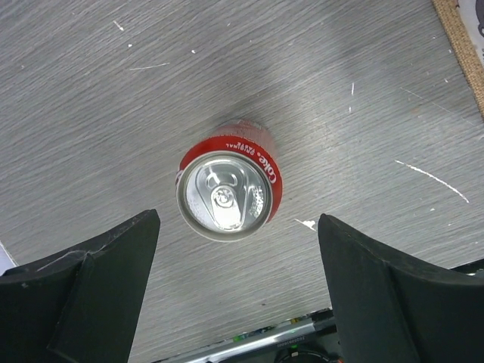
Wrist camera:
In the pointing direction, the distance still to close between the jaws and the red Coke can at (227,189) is 0.018 m.
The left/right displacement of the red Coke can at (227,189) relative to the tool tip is 0.006 m left.
